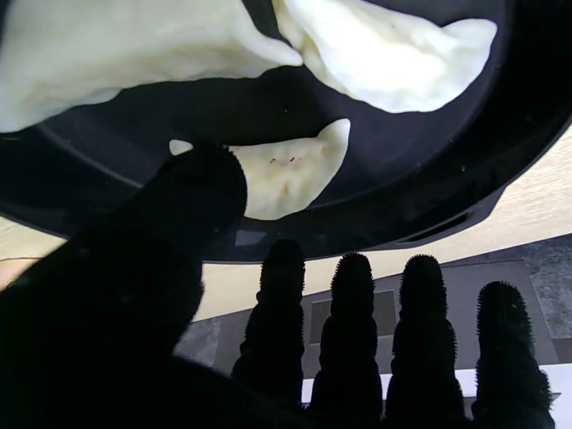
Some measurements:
- estimated depth of the spot at (377,180): 0.196 meters
- the spot at (444,244) z-depth: 0.326 meters
- d(the spot at (40,219), the spot at (377,180)): 0.167 meters
- the spot at (507,168)–the spot at (24,71) distance: 0.181 meters
- distance camera to the spot at (40,219): 0.143 meters
- the spot at (24,71) observed depth: 0.081 meters
- spatial distance the spot at (444,244) to the spot at (228,344): 0.352 meters
- the spot at (228,344) camera depth: 0.506 meters
